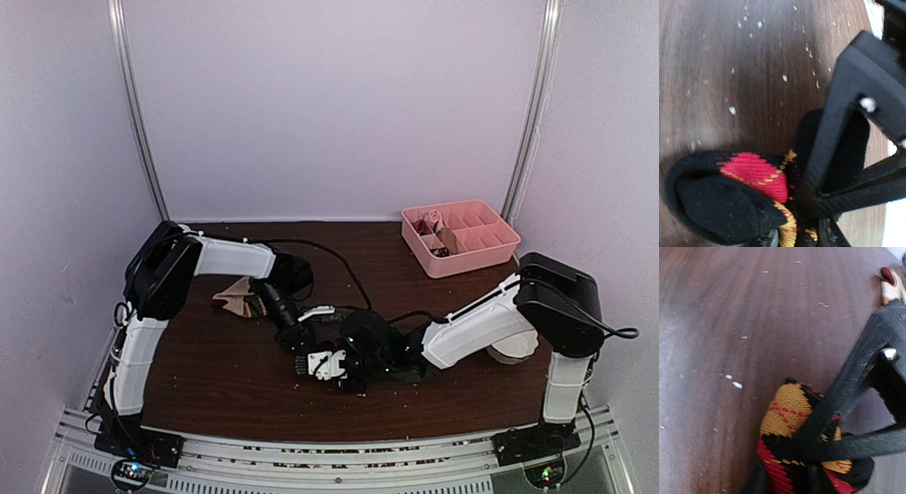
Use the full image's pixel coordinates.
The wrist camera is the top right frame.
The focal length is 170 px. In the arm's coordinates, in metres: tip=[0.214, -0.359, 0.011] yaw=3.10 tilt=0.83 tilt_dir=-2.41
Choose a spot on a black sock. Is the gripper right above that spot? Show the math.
Black sock: at (726, 198)
Spot straight below the gripper: (799, 218)
Error right in the image ≈ -0.044 m
Error up in the image ≈ 0.021 m
Image right, in the arm's axes = (cos(yaw), sin(yaw)) = (cos(3.10), sin(3.10)) = (-0.999, 0.042)
Image up, in the arm's axes = (-sin(yaw), cos(yaw)) = (-0.042, -0.999)
Move = error right × image right + error up × image up = -0.044 × (-0.999, 0.042) + 0.021 × (-0.042, -0.999) = (0.043, -0.023) m
Goal = tip + move = (0.214, -0.359) + (0.043, -0.023) = (0.257, -0.382) m
Length of the move = √(0.043² + (-0.023)²) = 0.049 m
Lined up (within 0.02 m)? 0.049 ≥ 0.02, so no
